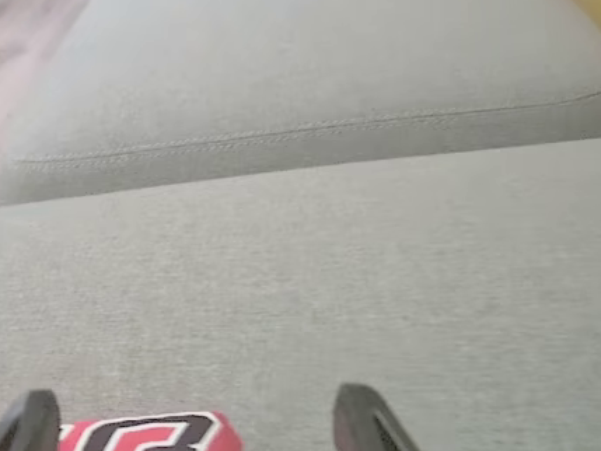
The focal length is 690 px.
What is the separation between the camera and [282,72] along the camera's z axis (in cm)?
61.6

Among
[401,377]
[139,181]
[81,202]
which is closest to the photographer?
[401,377]

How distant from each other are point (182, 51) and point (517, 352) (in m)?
0.483

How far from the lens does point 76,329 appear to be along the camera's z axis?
0.296m

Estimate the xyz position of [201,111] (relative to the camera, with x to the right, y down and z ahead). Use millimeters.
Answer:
(-84, -93, 591)

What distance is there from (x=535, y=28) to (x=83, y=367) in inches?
20.56

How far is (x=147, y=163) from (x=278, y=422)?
372 mm

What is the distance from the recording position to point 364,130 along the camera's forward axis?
0.573 meters

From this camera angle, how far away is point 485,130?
1.888ft

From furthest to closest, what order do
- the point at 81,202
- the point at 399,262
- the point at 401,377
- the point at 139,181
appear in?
the point at 139,181, the point at 81,202, the point at 399,262, the point at 401,377

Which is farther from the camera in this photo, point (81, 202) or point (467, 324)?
point (81, 202)

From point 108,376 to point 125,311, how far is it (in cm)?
4.3

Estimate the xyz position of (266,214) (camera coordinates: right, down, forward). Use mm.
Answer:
(-19, -5, 382)

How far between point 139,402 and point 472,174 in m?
0.237

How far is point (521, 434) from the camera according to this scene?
239mm

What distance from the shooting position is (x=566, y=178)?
0.396m

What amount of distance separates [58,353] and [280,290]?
0.337ft

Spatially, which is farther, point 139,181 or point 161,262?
point 139,181

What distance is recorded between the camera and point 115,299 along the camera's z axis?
1.032ft

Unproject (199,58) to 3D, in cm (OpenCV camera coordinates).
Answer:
(-9.3, -14.9, 65.2)

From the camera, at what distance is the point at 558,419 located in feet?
0.803

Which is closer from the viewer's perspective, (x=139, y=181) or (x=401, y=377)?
(x=401, y=377)

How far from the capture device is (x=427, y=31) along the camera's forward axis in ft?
2.131
